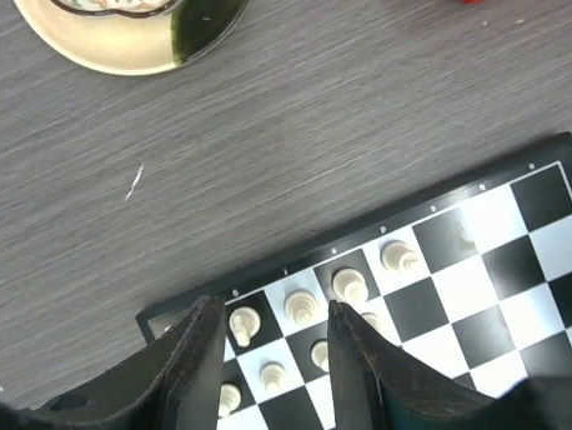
which direction should the gripper slide sideways so it gets closer to the small cream pawn at x=350, y=286?
Answer: right
As the camera sees it, how much left or right, up or down, and forward or back does the board at x=513, y=294 need to travel to get to the small cream pawn at x=350, y=286? (Unit: millimetres) Positive means right and down and forward.
Answer: [-99, -5, -12]
